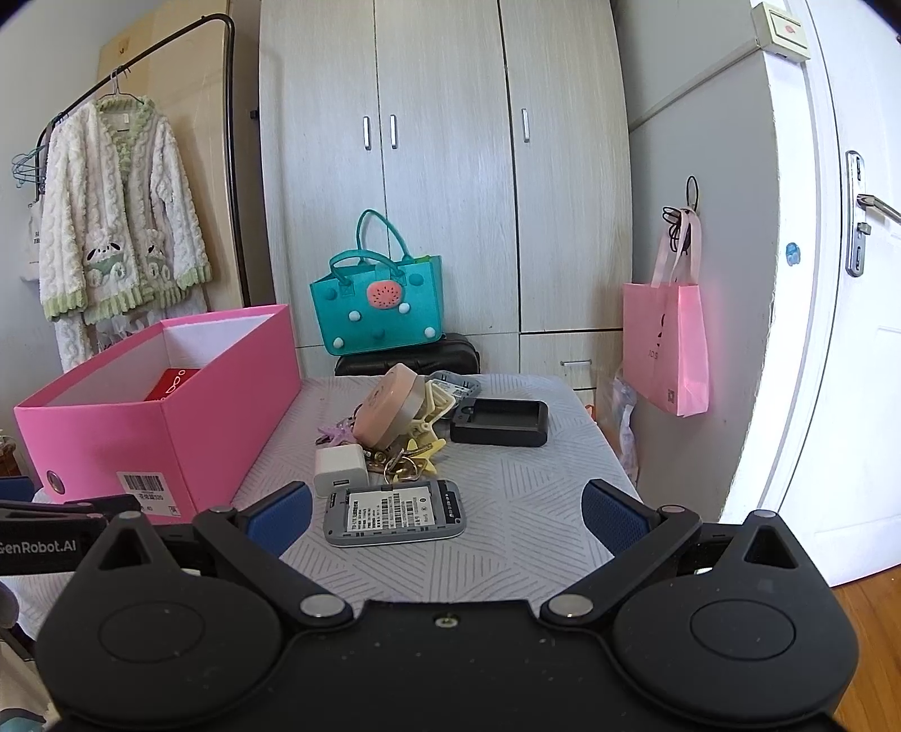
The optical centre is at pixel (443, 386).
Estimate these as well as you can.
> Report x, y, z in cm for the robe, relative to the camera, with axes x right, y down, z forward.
(-91.2, -44.9, 80.9)
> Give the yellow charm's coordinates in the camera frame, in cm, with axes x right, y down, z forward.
(-1.5, 5.1, 35.6)
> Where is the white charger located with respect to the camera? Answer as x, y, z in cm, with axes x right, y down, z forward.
(-8.4, 6.5, 32.3)
